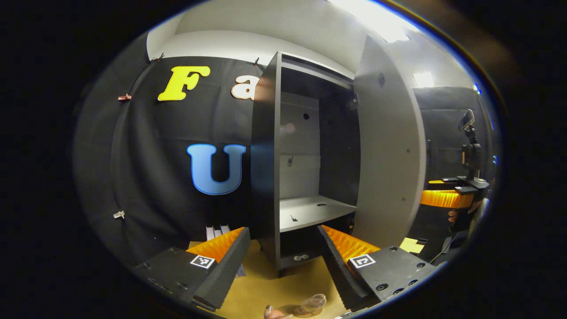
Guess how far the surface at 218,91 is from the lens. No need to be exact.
66 cm
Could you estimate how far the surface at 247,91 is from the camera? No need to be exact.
74 cm
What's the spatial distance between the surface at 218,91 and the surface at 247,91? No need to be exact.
18 cm
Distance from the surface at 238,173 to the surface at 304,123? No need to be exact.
45 cm
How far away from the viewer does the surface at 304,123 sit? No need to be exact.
70 cm
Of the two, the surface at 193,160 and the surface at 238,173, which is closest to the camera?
the surface at 193,160
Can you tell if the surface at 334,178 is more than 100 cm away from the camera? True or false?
false
